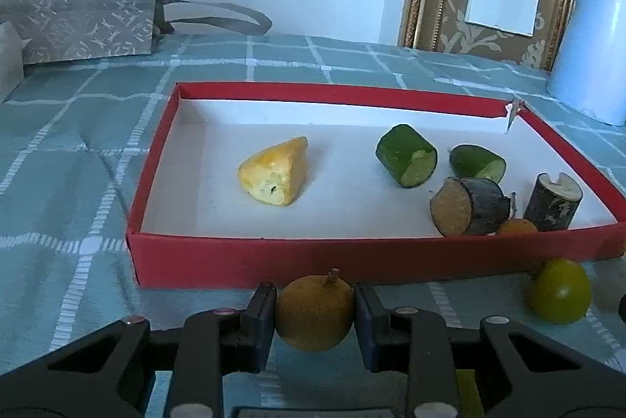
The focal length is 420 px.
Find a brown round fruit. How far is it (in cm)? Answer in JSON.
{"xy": [314, 313], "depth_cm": 12.8}
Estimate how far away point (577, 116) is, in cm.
50.8
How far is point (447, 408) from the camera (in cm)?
6.0
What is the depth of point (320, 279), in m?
0.136
